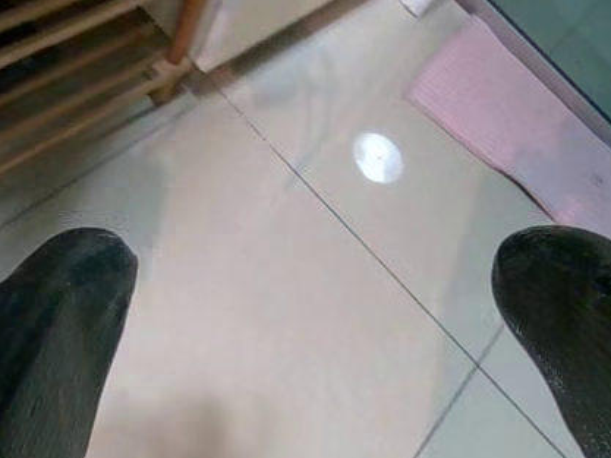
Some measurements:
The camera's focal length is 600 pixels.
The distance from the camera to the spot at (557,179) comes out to 1039mm.
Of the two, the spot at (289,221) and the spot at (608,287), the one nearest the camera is the spot at (608,287).
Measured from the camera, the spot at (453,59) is 1060mm away.
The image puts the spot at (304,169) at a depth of 864mm.
